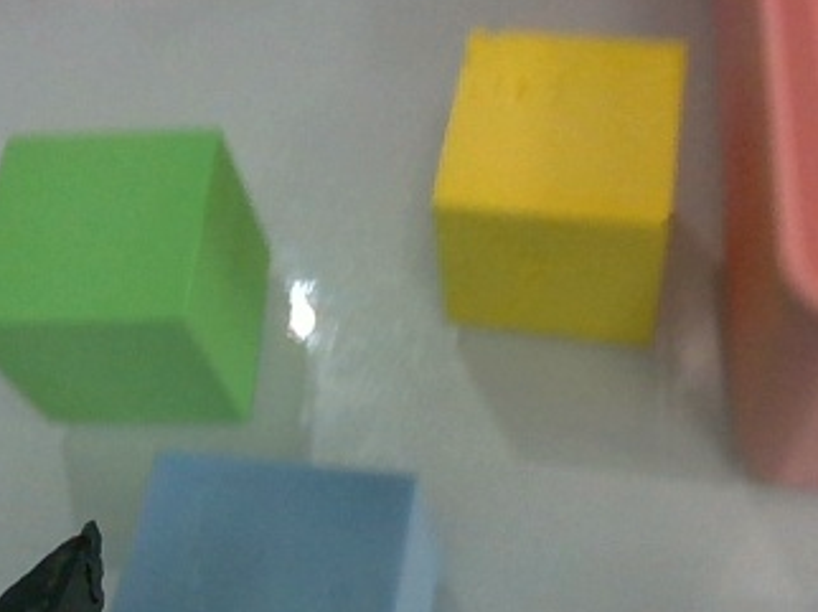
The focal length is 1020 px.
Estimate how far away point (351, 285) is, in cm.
32.3
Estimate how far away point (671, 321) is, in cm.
30.4
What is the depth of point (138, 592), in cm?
21.2
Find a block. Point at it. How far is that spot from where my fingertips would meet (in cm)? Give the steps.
Where the fingertips would meet: pixel (477, 549), depth ~ 10.0 cm
Block: pixel (557, 171), depth ~ 25.7 cm
Ahead = object depth - fingertip depth = 25.7 - 10.0 = 15.7 cm
Right of the fingertips ~ 3.3 cm
Down from the fingertips ~ -6.1 cm
Straight-line distance = sqrt(ahead**2 + right**2 + down**2) = sqrt(15.7**2 + 3.3**2 + (-6.1)**2) = 17.2 cm
